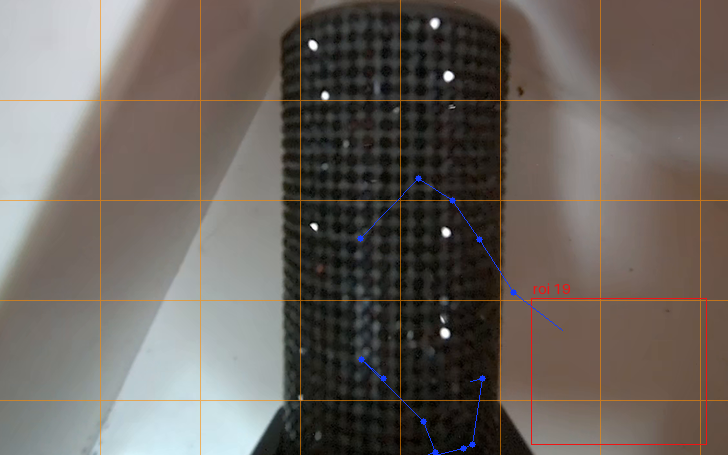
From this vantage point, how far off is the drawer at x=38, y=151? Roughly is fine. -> The drawer at x=38, y=151 sits 0.04 m from the camera.
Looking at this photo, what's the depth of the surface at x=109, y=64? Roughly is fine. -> The range from the camera to the surface at x=109, y=64 is 0.04 m.
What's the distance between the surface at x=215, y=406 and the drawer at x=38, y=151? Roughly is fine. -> Taking depth into account, the surface at x=215, y=406 and the drawer at x=38, y=151 are 0.08 m apart.
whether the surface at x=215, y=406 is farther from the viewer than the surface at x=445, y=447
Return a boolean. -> True
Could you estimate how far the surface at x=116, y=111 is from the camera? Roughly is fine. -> From the viewpoint of this photo, the surface at x=116, y=111 is 0.04 m away.
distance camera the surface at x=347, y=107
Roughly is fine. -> From the look of it, the surface at x=347, y=107 is 0.06 m from the camera.
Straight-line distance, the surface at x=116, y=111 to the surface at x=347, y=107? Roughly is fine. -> As the crow flies, the surface at x=116, y=111 to the surface at x=347, y=107 is 0.03 m.
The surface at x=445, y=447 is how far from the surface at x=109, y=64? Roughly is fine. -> The surface at x=109, y=64 and the surface at x=445, y=447 sit about 0.06 m from each other.
